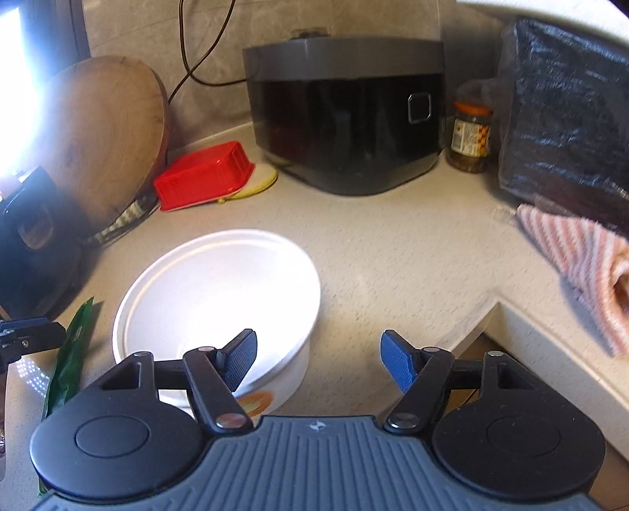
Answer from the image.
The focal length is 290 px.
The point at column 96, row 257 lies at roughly 39.3 centimeters from the camera.
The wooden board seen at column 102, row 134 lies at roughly 36.6 centimeters from the camera.
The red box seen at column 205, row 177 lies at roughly 41.9 centimeters from the camera.
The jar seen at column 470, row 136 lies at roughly 40.9 centimeters from the camera.
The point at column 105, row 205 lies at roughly 40.5 centimeters from the camera.
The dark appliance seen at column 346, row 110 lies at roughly 33.3 centimeters from the camera.
